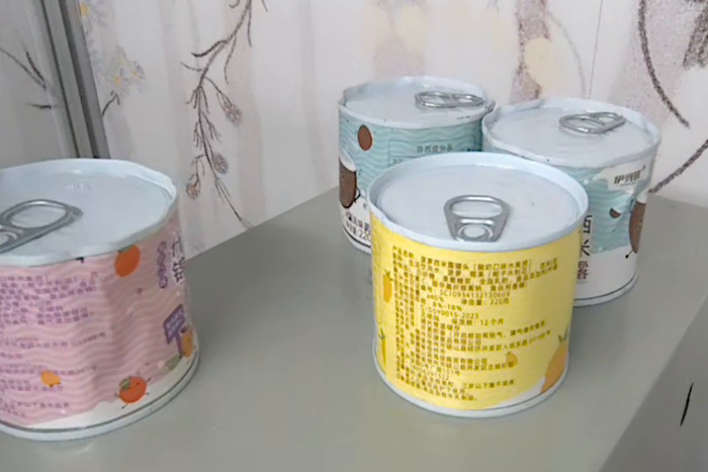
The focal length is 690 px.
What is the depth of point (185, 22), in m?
0.695
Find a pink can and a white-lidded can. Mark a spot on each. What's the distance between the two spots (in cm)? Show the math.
Pink can: pixel (55, 242), depth ≈ 20.7 cm
White-lidded can: pixel (412, 115), depth ≈ 31.6 cm
Gap across the image ≈ 12.4 cm
Depth gap = 31.6 - 20.7 = 10.9 cm
Total distance = √(gap across the image² + depth gap²) = √(12.4² + 10.9²) = 16.5 cm
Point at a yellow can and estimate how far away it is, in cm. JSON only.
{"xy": [472, 216], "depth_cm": 22.5}
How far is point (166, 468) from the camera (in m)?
0.214
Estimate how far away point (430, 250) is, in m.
0.210
